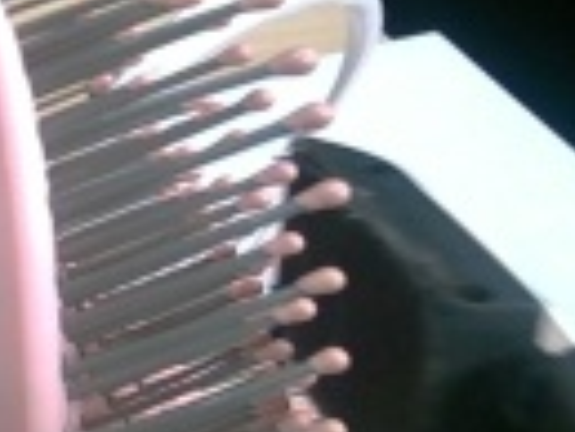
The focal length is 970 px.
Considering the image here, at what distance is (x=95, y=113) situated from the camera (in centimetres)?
9.4

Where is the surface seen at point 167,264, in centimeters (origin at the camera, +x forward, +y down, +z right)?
(9.4, 0.5, -1.2)

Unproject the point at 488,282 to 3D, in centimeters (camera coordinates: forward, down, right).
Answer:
(8.7, 0.5, 1.6)

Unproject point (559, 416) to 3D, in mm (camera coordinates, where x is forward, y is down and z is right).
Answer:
(75, 14, 18)

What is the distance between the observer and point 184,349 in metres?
0.091

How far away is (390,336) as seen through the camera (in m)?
0.089

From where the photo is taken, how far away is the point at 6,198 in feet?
0.247

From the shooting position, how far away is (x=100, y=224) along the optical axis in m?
0.093

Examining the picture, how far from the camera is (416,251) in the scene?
0.297 ft

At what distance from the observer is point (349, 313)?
0.096 meters

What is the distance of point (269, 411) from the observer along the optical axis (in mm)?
92

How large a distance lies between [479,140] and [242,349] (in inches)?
18.40

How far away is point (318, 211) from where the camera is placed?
0.101m

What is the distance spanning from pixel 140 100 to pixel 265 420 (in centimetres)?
3.3
